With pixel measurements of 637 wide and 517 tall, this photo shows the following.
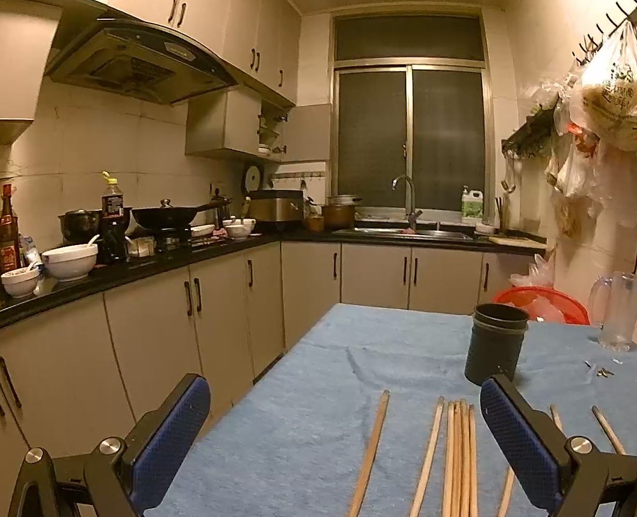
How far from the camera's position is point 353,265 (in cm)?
166.8

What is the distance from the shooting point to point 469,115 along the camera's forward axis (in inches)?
74.70

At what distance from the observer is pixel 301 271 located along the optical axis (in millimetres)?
1775

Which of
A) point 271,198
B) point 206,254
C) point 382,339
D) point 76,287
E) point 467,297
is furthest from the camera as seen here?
point 271,198

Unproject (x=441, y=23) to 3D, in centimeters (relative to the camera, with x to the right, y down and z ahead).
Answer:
(87.4, -182.1, 181.1)

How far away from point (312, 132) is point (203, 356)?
1676mm

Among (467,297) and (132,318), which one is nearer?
(132,318)

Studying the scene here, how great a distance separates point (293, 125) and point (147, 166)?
1.143 metres

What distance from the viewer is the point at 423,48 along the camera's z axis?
189.9 centimetres

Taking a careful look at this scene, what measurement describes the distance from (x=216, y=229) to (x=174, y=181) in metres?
0.381

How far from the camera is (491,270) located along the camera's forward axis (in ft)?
4.657

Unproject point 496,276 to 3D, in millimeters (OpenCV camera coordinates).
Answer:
(882, 77, 1415)

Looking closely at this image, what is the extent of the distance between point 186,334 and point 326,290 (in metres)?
0.852

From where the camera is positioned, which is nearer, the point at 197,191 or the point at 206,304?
the point at 206,304

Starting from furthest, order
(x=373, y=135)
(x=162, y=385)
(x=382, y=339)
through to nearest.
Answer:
1. (x=373, y=135)
2. (x=162, y=385)
3. (x=382, y=339)

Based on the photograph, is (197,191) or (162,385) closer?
(162,385)

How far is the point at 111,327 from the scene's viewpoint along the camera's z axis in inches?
30.11

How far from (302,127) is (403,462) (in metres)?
2.258

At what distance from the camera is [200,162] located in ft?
5.998

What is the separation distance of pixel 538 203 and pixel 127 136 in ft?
6.948

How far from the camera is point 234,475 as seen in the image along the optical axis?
0.231 meters

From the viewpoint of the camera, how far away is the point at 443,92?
1921 millimetres

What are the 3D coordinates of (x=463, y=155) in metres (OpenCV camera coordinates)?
(0.979, -0.729, 1.961)
